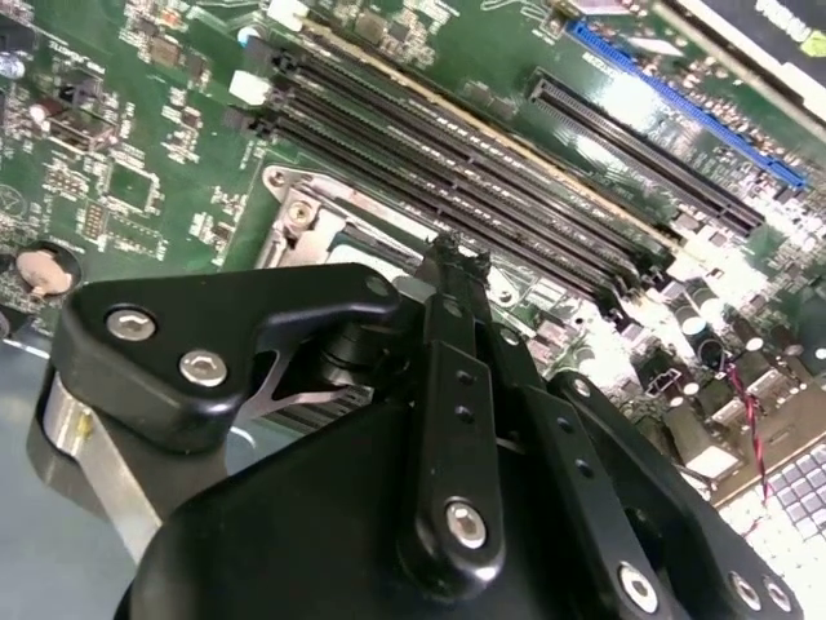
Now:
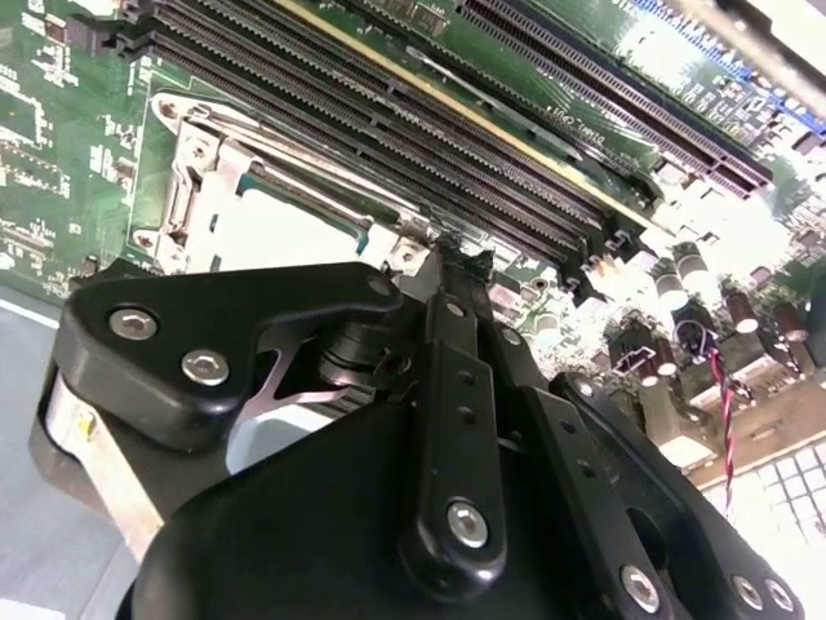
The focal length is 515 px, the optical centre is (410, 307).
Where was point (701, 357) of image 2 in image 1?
[721, 372]
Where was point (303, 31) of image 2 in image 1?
[405, 117]
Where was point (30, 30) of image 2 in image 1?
[167, 119]
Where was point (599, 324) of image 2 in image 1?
[627, 355]
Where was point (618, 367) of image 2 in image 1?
[649, 390]
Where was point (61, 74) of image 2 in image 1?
[184, 153]
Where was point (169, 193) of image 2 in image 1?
[262, 252]
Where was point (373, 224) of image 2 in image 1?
hidden
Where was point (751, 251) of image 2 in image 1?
[748, 283]
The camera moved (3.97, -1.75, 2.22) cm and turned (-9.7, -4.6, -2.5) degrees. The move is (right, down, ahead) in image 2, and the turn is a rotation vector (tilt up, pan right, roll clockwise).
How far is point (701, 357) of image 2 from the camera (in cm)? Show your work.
Match in image 1: (721, 372)
Lens distortion: small
With the camera's turn undone = (721, 372) rotated by (9.7, 4.6, 2.5) degrees = (776, 301)
Parallax in x = 776 - 701 = 75 px
Pixels from centre = 776 - 410 = 366 px
Depth = (focal length × move right - pixels from centre × move ahead) / parallax = (515 × 3.97 - 366 × 2.22) / 75 = (2044.55 - 812.52) / 75 = 1232.03 / 75 = 16.4 cm
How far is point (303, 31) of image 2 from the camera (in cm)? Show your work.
Match in image 1: (405, 117)
Lens distortion: small
With the camera's turn undone = (405, 117) rotated by (9.7, 4.6, 2.5) degrees = (459, 10)
Parallax in x = 459 - 303 = 156 px
Pixels from centre = 459 - 410 = 49 px
Depth = (focal length × move right - pixels from centre × move ahead) / parallax = (515 × 3.97 - 49 × 2.22) / 156 = (2044.55 - 108.78) / 156 = 1935.77 / 156 = 12.4 cm
